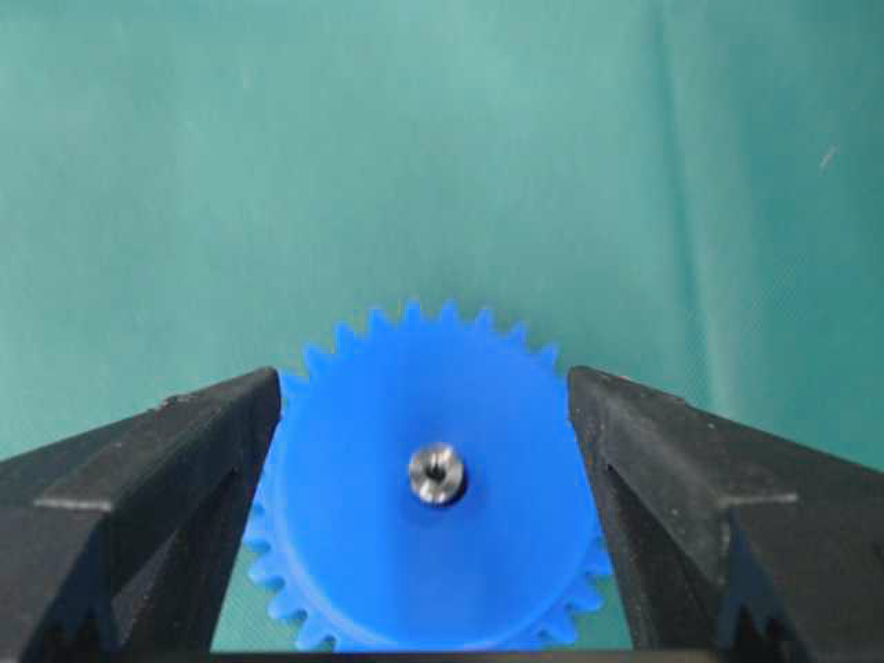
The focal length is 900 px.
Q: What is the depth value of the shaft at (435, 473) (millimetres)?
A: 194 mm
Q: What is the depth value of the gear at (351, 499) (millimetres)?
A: 192 mm
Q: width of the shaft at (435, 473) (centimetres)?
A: 1.2 cm
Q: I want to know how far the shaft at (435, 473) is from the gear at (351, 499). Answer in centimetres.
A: 1.9 cm
